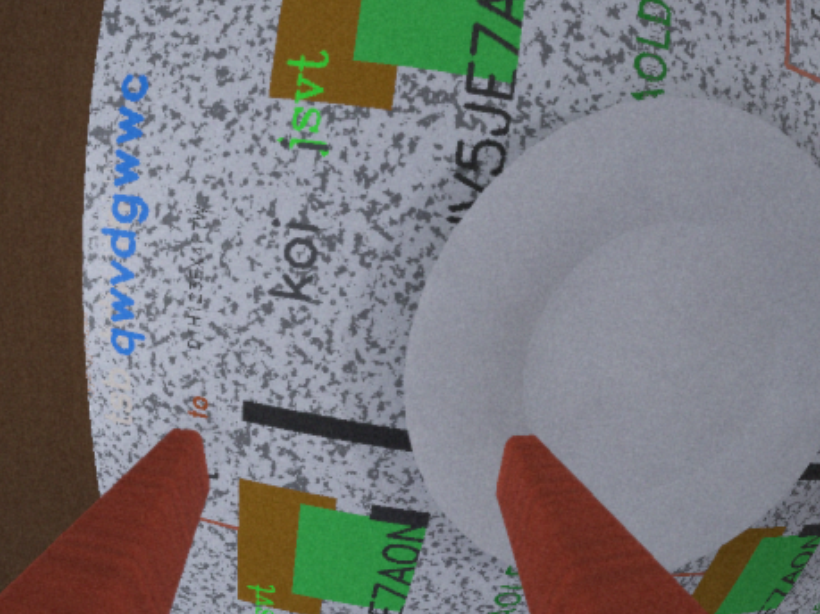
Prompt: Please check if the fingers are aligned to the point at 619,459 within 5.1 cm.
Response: no

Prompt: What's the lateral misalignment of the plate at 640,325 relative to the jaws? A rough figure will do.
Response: 9 cm to the right

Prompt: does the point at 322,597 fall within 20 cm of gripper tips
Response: yes

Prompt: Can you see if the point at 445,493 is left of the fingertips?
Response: no

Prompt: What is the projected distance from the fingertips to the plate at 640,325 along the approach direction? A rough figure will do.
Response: 5 cm

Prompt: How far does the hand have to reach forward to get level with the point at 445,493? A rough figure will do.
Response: 4 cm

